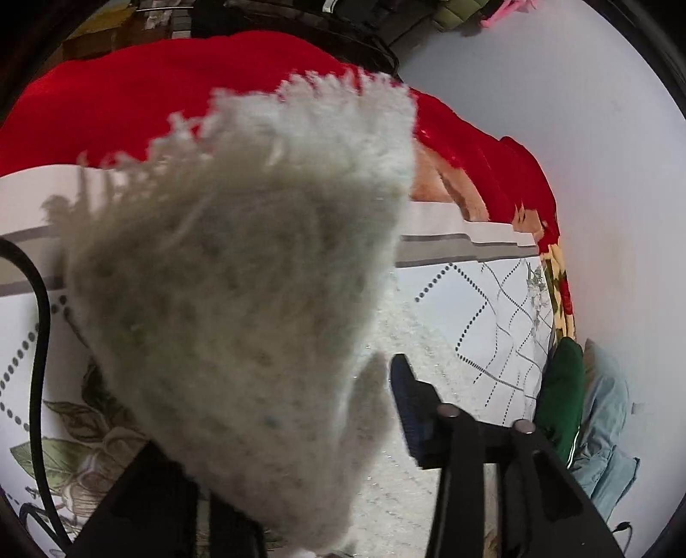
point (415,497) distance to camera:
5 inches.
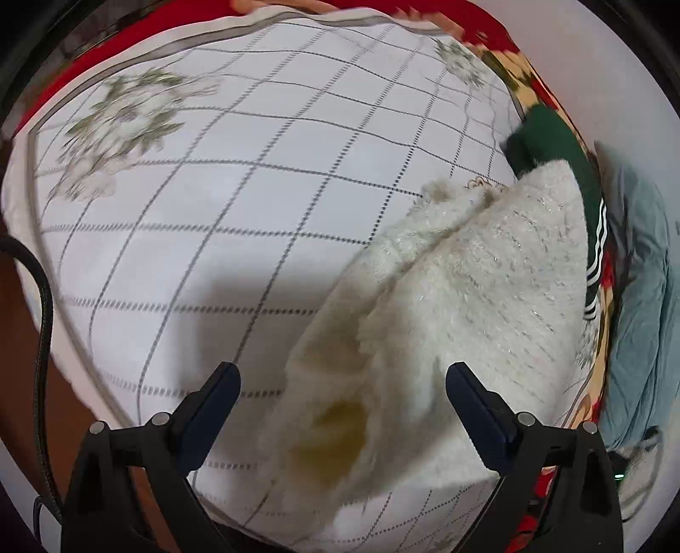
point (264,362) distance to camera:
6 inches.
